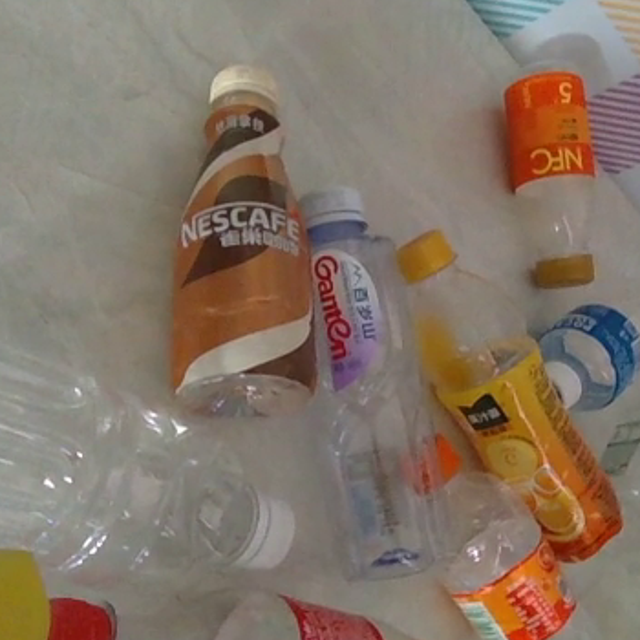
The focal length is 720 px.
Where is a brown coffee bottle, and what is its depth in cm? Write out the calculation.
Pixel: (242, 266)
Edge pixels: (177, 242), (305, 238)
Span in the image = sqrt((305 - 177)**2 + (242 - 238)**2) = 128 px
Physical span ~ 5.2 cm
Depth = focal length * physical span / span in the image = 720 * 5.2 / 128 = 29.2 cm
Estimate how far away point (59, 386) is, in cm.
27.0
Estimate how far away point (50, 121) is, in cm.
29.2
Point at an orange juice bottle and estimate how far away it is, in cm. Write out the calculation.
Pixel: (547, 147)
Edge pixels: (542, 67), (564, 287)
Span in the image = sqrt((564 - 542)**2 + (287 - 67)**2) = 221 px
Physical span ~ 15.6 cm
Depth = focal length * physical span / span in the image = 720 * 15.6 / 221 = 50.8 cm
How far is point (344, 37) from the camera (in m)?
0.440
